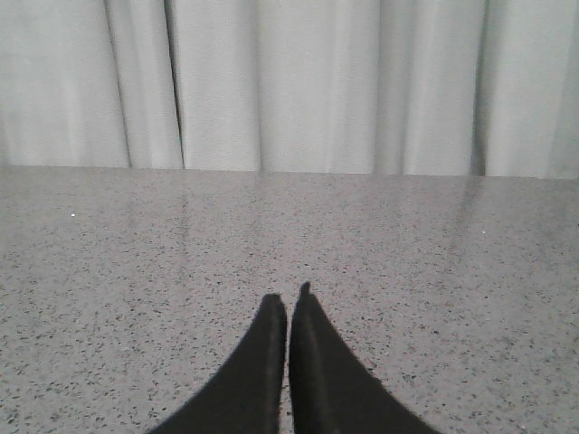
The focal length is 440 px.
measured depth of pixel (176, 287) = 12.8 inches
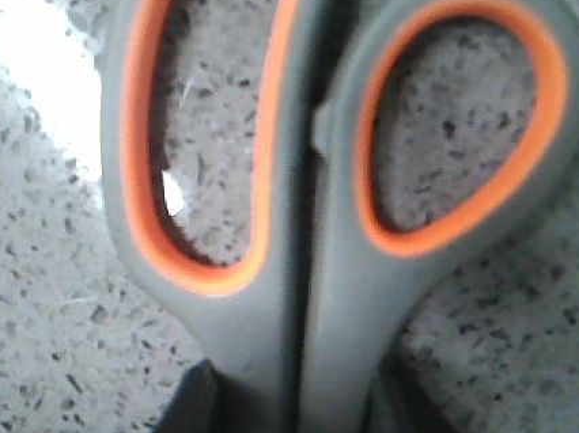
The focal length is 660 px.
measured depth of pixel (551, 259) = 4.8 inches
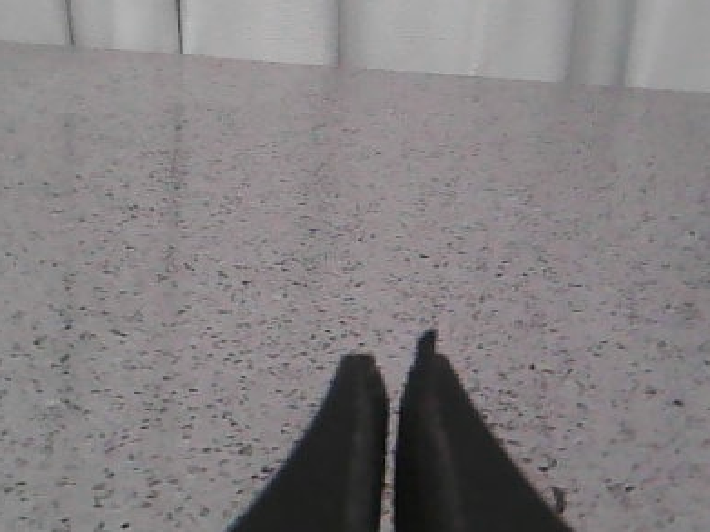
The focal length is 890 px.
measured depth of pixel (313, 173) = 16.9 inches
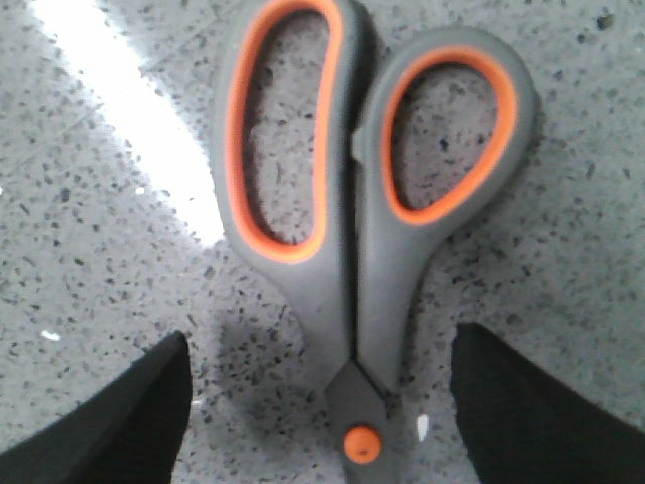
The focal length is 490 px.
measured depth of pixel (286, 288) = 5.1 inches
